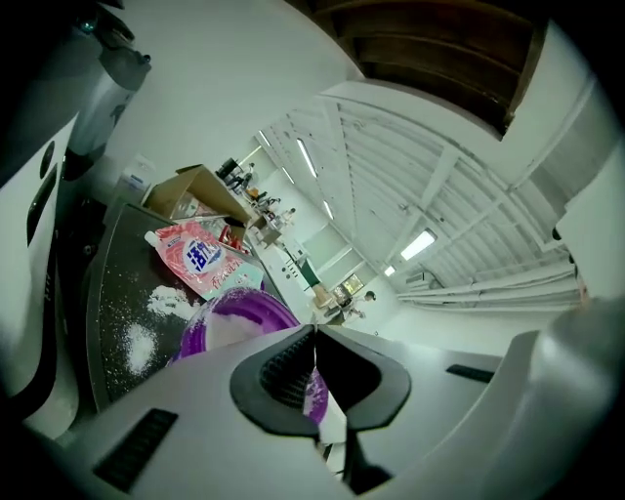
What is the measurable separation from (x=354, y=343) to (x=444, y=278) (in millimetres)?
3340

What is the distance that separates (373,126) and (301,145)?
6.038 feet

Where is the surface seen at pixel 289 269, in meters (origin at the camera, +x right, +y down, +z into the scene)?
(-0.476, 0.349, 3.192)

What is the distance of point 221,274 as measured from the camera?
300mm

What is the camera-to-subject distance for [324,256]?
16.509ft

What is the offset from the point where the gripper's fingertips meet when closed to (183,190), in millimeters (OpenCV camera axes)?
(-559, -322, 377)

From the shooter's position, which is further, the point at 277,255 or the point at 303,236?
the point at 303,236

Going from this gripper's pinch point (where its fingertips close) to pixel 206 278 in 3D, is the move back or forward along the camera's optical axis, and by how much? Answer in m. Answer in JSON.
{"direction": "forward", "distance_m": 0.155}

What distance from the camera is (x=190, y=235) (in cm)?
31.0

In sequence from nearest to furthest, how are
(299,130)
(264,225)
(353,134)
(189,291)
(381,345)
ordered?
(381,345)
(189,291)
(353,134)
(299,130)
(264,225)

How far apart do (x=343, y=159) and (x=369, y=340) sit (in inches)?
122.16

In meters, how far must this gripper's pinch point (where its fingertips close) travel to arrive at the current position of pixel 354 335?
0.031

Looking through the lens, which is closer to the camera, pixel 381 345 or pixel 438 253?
pixel 381 345

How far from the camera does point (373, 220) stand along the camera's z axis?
135.76 inches

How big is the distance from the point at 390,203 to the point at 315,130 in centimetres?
208.3

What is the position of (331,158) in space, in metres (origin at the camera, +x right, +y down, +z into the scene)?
(0.447, -2.093, 2.908)

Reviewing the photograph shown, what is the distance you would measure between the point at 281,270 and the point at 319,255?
7.037ft

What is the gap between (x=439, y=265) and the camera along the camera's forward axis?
215.5 cm

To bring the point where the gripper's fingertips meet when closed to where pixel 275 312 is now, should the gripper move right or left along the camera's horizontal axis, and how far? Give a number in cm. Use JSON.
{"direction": "left", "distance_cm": 6.1}

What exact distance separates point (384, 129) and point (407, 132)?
32.9 centimetres

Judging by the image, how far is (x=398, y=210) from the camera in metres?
2.314

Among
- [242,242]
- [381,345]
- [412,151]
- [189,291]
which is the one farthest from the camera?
[412,151]

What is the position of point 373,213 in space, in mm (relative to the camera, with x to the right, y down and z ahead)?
(1455, -934, 3228)

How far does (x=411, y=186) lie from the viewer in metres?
1.688

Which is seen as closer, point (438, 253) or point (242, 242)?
point (242, 242)

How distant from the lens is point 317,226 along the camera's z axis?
16.511 ft

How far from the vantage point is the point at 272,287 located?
609 millimetres
